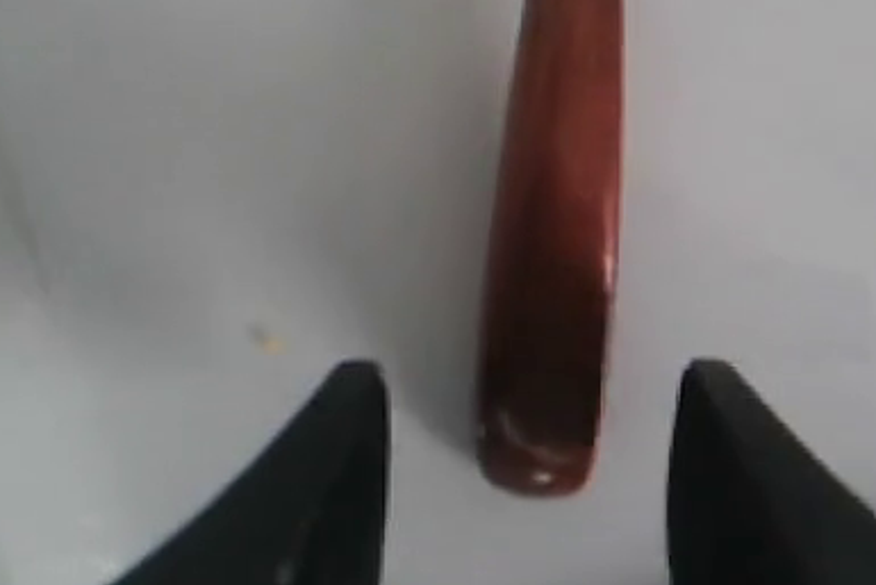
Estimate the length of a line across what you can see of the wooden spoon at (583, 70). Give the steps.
Actual span ≈ 1.2 cm
Endpoints: (515, 64), (624, 75)
Span in the image = √((624 - 515)² + (75 - 64)²) = 110 px
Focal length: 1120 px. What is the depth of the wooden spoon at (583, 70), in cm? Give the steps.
Distance from the camera = focal length × actual span / span in the image = 1120 × 1.2 / 110 = 12.2 cm
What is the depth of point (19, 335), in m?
0.13
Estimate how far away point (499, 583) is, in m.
0.14
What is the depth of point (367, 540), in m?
0.10
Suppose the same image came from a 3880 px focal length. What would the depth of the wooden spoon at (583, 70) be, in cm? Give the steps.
Distance from the camera = focal length × actual span / span in the image = 3880 × 1.2 / 110 = 42.3 cm
